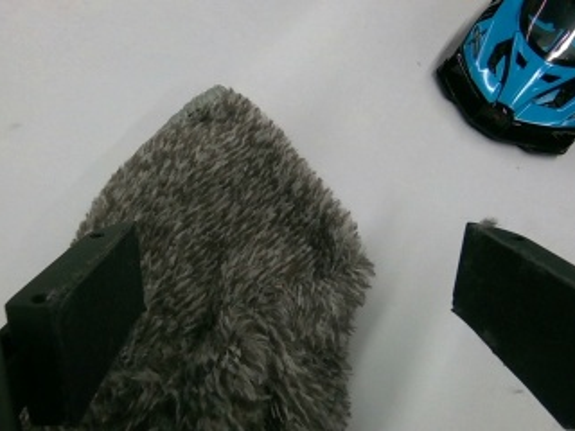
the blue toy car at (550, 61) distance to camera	17 cm
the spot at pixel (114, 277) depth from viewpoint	8 cm
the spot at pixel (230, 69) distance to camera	18 cm
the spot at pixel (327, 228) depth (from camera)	14 cm
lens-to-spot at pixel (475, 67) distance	17 cm
